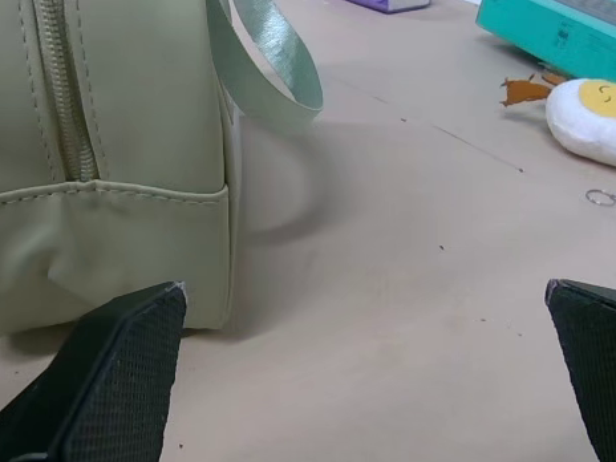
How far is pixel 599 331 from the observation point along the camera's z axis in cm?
8.2

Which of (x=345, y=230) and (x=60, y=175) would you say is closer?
(x=60, y=175)

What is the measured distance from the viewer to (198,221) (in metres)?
0.166

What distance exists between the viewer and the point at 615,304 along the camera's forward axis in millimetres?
79

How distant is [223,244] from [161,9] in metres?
0.074

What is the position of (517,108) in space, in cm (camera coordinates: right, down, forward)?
(17.5, -10.2, 43.5)

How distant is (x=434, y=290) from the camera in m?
0.244

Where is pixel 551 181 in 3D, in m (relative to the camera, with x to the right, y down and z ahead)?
(0.160, -0.033, 0.340)

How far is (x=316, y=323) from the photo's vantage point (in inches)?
8.74

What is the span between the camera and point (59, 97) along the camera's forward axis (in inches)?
5.64

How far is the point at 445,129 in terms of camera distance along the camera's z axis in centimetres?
38.9

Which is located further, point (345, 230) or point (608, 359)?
point (345, 230)

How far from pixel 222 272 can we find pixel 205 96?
6.4cm

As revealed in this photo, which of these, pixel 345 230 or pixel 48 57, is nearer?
pixel 48 57

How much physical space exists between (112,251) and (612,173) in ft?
1.091

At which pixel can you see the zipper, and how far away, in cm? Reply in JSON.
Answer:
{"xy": [59, 52], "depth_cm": 13.9}

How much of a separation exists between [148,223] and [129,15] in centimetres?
6.1

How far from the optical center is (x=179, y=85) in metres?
0.143
